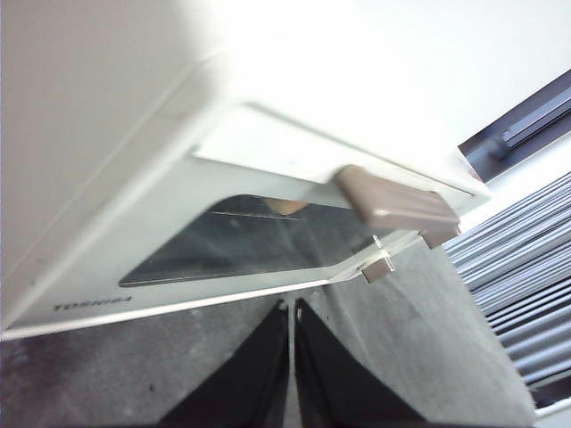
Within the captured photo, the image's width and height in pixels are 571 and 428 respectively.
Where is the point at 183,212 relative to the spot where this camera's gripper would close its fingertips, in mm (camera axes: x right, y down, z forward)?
(-42, -28, 22)

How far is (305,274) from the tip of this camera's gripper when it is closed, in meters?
0.226

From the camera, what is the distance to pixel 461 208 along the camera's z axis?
36.9 cm

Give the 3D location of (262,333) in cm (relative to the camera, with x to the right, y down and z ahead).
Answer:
(-0.7, 2.8, 9.5)

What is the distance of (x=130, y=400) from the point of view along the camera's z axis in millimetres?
246

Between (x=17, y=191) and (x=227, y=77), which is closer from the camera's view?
(x=227, y=77)

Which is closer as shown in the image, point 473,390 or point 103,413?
point 103,413

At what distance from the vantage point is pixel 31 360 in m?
0.219

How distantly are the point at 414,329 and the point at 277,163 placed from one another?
0.525 meters

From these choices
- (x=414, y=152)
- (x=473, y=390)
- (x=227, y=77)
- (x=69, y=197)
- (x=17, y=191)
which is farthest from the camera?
(x=473, y=390)

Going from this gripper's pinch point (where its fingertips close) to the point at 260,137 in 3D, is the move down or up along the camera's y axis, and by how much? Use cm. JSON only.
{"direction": "up", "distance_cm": 5.1}

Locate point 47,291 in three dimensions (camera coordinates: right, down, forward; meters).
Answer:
(-0.100, 0.032, 0.167)

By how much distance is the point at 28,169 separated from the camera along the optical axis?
15.5cm

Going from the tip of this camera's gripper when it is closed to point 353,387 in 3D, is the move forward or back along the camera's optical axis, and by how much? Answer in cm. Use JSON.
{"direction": "back", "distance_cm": 5.9}

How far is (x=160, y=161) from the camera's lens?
0.121 metres

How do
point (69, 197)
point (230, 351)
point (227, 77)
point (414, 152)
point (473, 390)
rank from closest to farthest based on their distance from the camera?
point (227, 77) < point (69, 197) < point (414, 152) < point (230, 351) < point (473, 390)

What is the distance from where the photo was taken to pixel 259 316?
370mm

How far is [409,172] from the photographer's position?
0.216 meters

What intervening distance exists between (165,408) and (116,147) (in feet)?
0.657

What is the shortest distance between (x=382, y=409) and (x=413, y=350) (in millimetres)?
537

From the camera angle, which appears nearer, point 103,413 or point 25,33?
point 25,33

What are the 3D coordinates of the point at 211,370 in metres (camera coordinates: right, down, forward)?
(-0.060, 0.115, 0.299)

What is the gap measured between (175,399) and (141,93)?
219mm

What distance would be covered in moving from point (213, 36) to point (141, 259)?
10.7 centimetres

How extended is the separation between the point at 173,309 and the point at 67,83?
0.170m

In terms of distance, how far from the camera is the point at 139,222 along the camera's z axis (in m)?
0.148

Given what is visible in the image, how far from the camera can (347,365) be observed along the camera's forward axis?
0.081 meters
